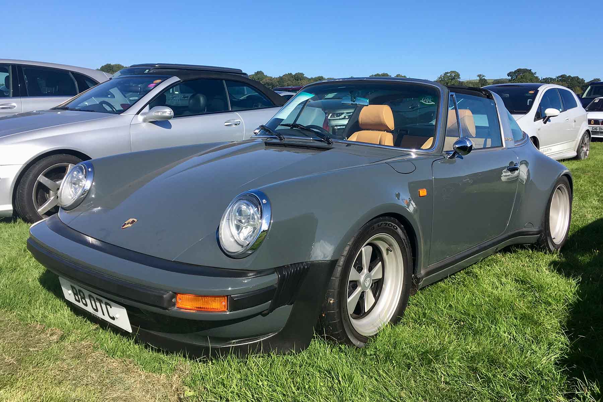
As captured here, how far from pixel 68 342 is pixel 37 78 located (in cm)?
556

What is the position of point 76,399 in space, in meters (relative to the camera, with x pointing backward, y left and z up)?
(-2.10, 0.94, -0.82)

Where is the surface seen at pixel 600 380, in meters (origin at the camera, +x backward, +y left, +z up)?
(-2.23, -1.32, -0.79)

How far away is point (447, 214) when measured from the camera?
3.03m

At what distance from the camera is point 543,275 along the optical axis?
353cm

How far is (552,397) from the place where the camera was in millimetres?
2137

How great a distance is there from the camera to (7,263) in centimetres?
359

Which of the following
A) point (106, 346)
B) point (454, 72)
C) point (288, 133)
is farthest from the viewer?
point (454, 72)

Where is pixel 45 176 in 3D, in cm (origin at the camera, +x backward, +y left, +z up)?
(-479, 244, 24)

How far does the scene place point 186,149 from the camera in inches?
138

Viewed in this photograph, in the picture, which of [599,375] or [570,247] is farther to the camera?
[570,247]

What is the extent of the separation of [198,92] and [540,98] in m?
5.82

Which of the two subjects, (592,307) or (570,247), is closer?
(592,307)

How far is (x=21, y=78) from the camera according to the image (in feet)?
22.2

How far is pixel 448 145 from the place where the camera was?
3.29 metres

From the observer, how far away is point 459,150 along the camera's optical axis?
313 cm

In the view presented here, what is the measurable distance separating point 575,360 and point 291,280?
1.44 m

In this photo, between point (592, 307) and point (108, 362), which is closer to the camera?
point (108, 362)

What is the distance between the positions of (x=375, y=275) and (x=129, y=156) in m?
1.76

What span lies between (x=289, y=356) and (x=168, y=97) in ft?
13.5

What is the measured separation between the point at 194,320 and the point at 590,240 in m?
3.76

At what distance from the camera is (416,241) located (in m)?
2.80

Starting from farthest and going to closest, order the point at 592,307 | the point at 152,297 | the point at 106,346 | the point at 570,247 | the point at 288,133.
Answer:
the point at 570,247 → the point at 288,133 → the point at 592,307 → the point at 106,346 → the point at 152,297
